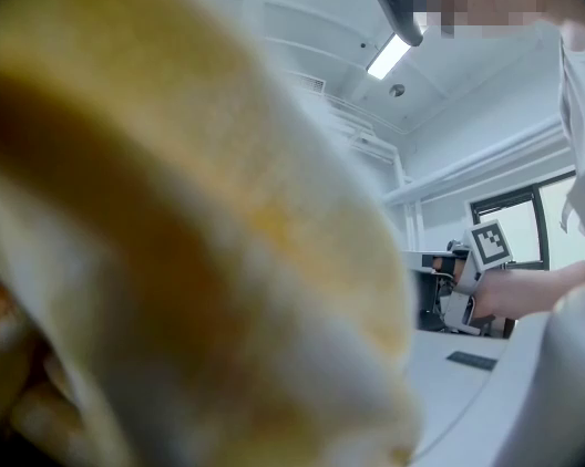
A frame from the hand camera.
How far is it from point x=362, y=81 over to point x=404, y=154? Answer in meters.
1.39 metres
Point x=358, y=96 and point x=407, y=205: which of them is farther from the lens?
Point x=407, y=205
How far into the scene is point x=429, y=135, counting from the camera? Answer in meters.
1.91 metres
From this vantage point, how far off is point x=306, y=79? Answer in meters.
1.42 metres
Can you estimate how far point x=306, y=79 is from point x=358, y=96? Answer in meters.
0.89 metres
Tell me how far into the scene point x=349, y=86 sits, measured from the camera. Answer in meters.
1.78 metres
